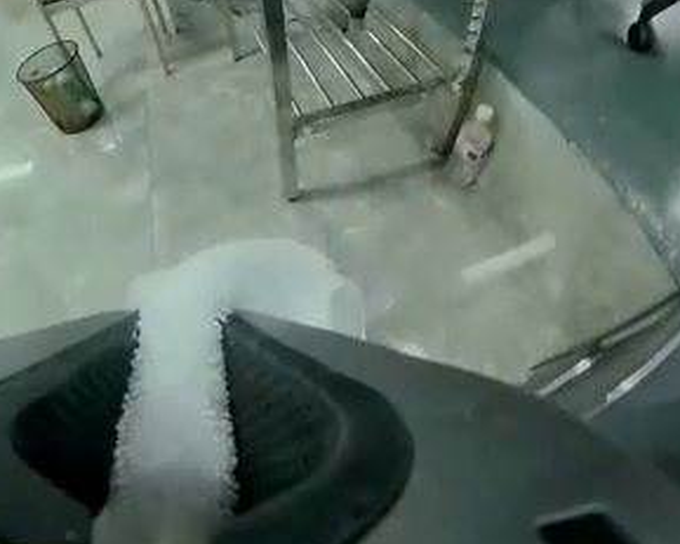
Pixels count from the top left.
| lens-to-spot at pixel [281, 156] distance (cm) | 72.3 |
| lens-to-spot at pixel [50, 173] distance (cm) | 84.2 |
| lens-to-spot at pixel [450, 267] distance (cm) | 84.0 |
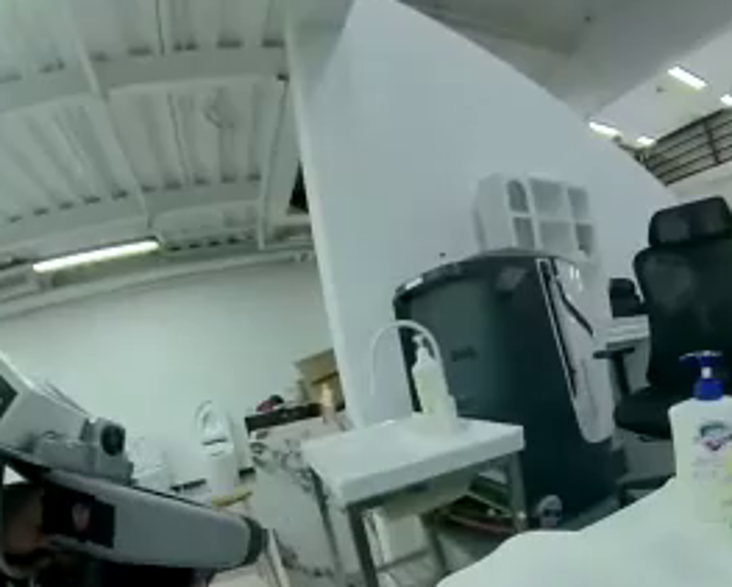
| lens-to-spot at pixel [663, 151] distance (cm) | 572.6 |
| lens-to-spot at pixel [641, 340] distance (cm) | 271.2 |
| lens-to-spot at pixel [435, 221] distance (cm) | 294.4 |
